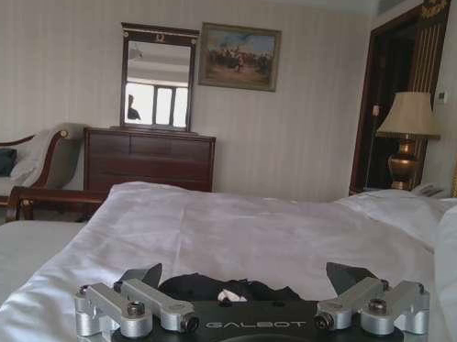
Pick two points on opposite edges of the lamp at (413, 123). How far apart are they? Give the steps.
Real span ≈ 59.0 cm
Endpoints: (389, 169), (429, 94)
Apparent span = √((429 - 389)² + (169 - 94)²) = 85 px
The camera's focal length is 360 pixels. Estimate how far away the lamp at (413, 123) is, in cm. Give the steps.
Depth = focal length × real span / apparent span = 360 × 59.0 / 85 = 249.9 cm
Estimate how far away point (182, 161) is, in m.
3.300
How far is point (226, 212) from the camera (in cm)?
138.1
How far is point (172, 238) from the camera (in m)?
0.995
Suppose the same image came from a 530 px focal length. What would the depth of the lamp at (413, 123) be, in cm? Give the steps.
Depth = focal length × real span / apparent span = 530 × 59.0 / 85 = 367.9 cm
